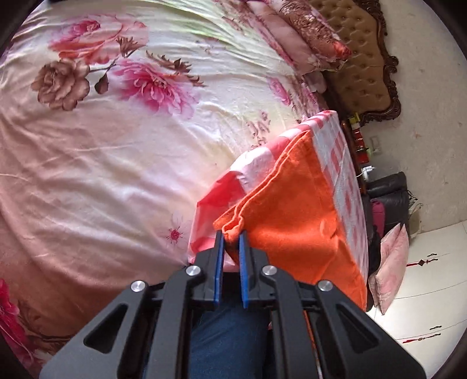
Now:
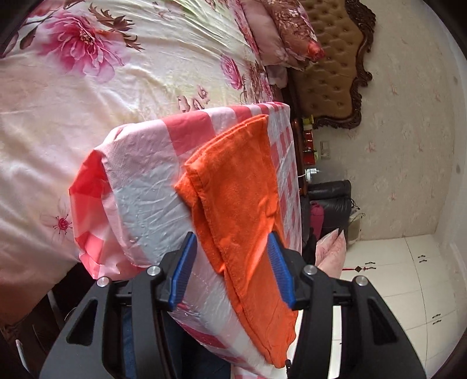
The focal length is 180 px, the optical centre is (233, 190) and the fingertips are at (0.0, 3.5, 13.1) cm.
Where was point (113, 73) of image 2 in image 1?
[192, 110]
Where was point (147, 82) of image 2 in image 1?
[220, 114]
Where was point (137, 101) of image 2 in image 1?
[218, 131]
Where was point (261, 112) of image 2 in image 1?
[318, 126]
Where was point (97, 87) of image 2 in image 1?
[184, 123]
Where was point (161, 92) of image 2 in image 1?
[233, 121]
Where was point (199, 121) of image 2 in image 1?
[286, 143]
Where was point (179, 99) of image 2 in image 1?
[248, 125]
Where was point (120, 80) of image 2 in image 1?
[200, 115]
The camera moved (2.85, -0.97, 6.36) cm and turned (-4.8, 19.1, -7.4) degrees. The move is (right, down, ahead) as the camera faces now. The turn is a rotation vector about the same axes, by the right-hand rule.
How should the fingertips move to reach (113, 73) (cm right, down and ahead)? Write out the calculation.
In image 1: (192, 110)
Lens distortion: too large to triangulate
Estimated depth: about 15.8 cm
Right of the camera: about -15.9 cm
Down from the camera: about -15.6 cm
From the fingertips = (right, down, depth) - fingertips = (-15.9, -15.6, 15.8) - (0.0, 3.5, 13.1) = (-15.9, -19.1, 2.7) cm
Would the fingertips close on that exact spot? no
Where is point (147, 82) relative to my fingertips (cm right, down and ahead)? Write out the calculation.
In image 1: (220, 114)
Lens distortion: too large to triangulate
Estimated depth: about 21.5 cm
Right of the camera: about -13.2 cm
Down from the camera: about -16.6 cm
From the fingertips = (right, down, depth) - fingertips = (-13.2, -16.6, 21.5) - (0.0, 3.5, 13.1) = (-13.2, -20.1, 8.4) cm
Would the fingertips close on that exact spot? no
